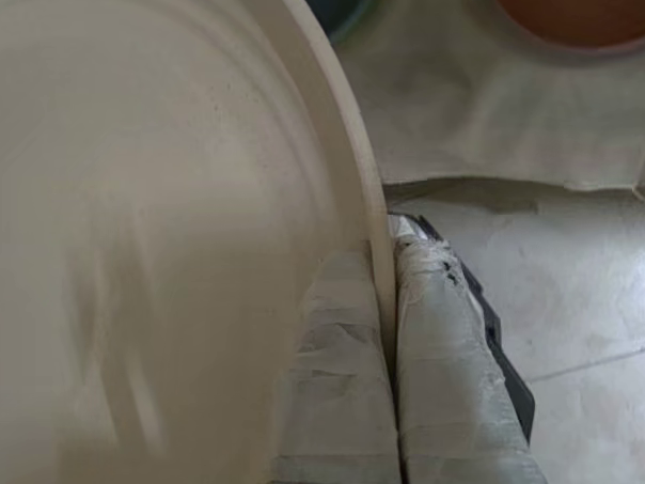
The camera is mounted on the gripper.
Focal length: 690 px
Depth reading at the point at 153,347 (millimetres)? Answer in a sentence.
Along the camera's viewing axis, the point at 153,347 is 177 mm out.
I want to know how far the cream-beige plate near 16,282 is from the camera. (in millimetres) Answer in a sentence.
Seen from the camera, the cream-beige plate near 16,282 lies at a depth of 190 mm.
Find the depth of the point at 607,150. (in millimetres) Answer in a sentence.
The point at 607,150 appears at a camera distance of 655 mm.
Which one's further back, the point at 612,263 or the point at 190,236? Answer in a sentence.
Of the point at 612,263 and the point at 190,236, the camera is farther from the point at 612,263.
How far back from the lens is the point at 57,462 (millimetres)? Answer in a sentence.
The depth at the point at 57,462 is 183 mm.
If I drew a straight line from the point at 80,347 to the cream-beige plate near 16,282, how long would it be (millimetres)? Answer in a sentence.
The actual distance between the point at 80,347 and the cream-beige plate near 16,282 is close to 27 mm.
